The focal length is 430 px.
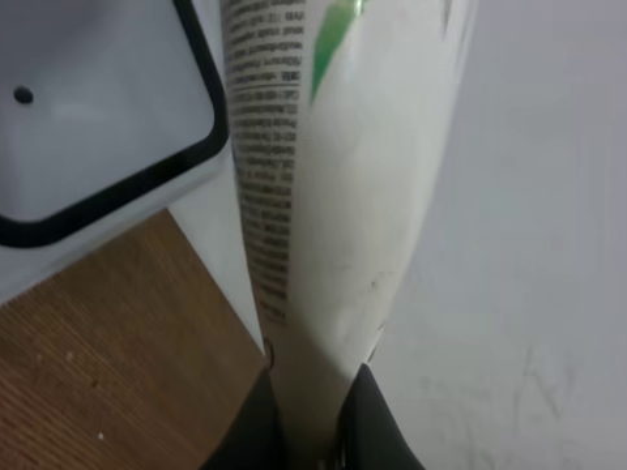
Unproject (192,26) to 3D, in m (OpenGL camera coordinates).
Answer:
(-0.040, 0.070, -0.140)

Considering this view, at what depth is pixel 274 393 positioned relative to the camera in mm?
77

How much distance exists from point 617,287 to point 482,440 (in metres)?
0.192

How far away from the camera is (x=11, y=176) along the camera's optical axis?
0.101m

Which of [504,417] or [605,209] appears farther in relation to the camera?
[504,417]

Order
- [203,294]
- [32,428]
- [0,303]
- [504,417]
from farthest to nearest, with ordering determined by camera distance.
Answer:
[504,417]
[203,294]
[32,428]
[0,303]

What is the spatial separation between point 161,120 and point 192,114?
13 mm

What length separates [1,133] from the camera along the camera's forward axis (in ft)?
0.326

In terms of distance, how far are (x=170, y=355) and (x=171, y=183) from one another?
139 millimetres

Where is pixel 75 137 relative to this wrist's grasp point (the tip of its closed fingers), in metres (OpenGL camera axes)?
(-0.062, 0.060, -0.016)

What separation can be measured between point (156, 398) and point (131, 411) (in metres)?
0.018

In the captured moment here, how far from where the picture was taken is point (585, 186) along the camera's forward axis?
0.188 meters

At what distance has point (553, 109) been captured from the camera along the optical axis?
17.1 cm

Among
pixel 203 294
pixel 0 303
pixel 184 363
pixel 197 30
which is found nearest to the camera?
pixel 0 303

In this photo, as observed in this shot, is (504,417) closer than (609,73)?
No

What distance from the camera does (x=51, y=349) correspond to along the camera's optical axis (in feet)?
0.574

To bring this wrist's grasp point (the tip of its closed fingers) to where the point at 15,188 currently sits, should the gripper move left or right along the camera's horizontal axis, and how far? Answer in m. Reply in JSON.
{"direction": "left", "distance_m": 0.071}

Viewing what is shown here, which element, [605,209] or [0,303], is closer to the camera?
[0,303]

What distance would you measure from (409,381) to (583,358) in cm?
11.5

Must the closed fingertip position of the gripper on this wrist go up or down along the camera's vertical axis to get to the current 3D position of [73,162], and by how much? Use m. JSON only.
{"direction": "up", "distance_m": 0.054}

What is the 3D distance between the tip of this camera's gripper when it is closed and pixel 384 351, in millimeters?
217

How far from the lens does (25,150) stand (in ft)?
0.337

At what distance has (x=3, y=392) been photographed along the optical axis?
0.155m

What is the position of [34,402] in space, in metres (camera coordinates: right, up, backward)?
(-0.111, -0.067, -0.166)

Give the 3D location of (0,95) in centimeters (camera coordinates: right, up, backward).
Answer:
(-7.5, 3.3, -9.9)

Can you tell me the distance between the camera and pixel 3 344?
0.157 m

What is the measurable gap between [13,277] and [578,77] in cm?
19.7
